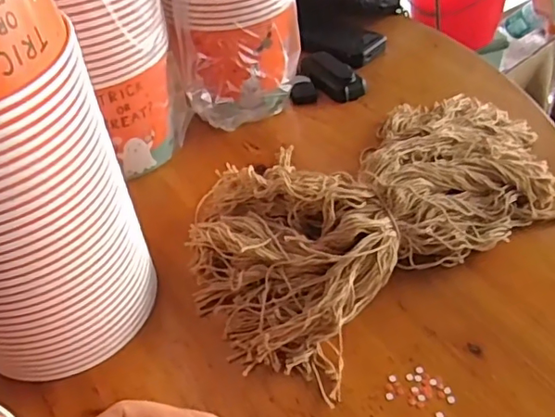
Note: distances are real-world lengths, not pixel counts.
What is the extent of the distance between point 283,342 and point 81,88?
0.250 meters

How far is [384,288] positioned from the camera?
49.2 centimetres

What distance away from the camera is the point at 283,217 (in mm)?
510

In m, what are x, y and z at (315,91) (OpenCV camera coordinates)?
(0.050, -0.155, 0.728)

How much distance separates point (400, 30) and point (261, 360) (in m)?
0.623

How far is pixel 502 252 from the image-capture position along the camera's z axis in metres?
0.516

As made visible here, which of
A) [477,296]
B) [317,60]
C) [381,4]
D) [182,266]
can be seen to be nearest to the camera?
[477,296]

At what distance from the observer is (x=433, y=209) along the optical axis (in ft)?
1.651

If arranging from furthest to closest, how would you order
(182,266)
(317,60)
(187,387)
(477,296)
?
1. (317,60)
2. (182,266)
3. (477,296)
4. (187,387)

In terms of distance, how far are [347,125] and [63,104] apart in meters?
0.379

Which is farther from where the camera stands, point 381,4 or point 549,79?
point 549,79

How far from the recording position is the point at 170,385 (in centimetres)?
44.8

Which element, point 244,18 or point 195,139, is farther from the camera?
point 195,139

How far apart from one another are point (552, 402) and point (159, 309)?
1.091 feet

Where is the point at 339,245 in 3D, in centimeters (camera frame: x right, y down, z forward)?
(5.4, 3.2, 48.0)

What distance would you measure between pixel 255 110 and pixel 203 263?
0.259 m

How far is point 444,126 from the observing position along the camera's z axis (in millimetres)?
591

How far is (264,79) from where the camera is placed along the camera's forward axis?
0.677 metres

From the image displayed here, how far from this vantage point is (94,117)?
425 millimetres

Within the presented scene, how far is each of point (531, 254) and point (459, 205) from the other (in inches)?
3.26

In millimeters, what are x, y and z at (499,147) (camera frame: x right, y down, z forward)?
(228, -62, 564)

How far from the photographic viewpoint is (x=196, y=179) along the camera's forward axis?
64.0 cm

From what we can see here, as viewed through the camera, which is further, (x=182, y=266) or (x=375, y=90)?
(x=375, y=90)
